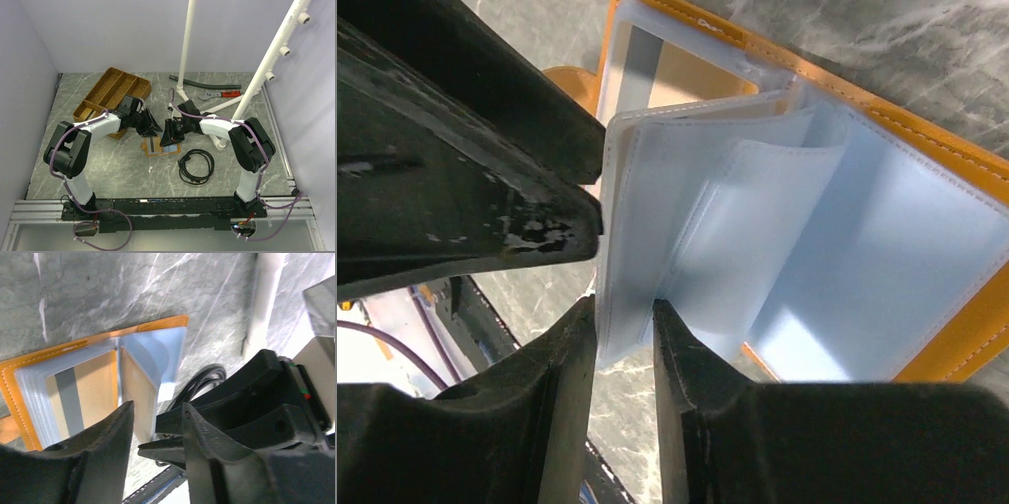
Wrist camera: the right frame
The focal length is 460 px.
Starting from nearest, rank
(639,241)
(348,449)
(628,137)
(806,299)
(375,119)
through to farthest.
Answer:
(348,449)
(375,119)
(628,137)
(639,241)
(806,299)

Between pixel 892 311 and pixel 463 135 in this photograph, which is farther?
pixel 892 311

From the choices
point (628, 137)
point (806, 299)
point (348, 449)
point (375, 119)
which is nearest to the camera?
point (348, 449)

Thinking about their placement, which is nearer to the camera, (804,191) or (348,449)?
(348,449)

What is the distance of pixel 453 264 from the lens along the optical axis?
0.087m

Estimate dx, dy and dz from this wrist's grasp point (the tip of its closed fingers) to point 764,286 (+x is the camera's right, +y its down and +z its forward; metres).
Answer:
(0.046, -0.007, 0.004)

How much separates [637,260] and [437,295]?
0.369 metres

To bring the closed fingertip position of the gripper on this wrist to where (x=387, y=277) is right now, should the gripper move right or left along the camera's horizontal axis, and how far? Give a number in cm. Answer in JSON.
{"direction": "left", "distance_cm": 3.9}

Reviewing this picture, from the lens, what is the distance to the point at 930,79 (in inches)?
4.41

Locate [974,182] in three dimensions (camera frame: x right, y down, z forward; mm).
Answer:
(67, -16, 106)

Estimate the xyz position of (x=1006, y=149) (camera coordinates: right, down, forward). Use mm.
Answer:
(75, -23, 107)

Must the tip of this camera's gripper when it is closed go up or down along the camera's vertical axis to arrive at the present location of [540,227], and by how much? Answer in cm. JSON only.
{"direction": "up", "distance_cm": 2.3}

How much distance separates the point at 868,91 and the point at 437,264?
0.113m

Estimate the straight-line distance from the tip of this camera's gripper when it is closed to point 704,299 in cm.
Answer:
2.6

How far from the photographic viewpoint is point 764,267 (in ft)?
0.478

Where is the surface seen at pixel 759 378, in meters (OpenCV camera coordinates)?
(0.035, 0.051, 0.187)

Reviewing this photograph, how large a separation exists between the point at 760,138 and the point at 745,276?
46 mm

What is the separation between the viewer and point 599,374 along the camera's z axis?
282 millimetres

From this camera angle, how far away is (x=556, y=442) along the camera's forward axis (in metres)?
0.079

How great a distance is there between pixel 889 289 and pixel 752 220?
0.041 meters

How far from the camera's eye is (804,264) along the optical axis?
142 millimetres

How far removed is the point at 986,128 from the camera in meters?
0.108

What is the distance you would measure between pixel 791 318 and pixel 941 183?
0.064m

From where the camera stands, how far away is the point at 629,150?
0.338ft

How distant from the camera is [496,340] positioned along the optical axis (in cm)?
39.2

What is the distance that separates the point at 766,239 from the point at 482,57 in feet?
0.296

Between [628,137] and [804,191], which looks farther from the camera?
[804,191]
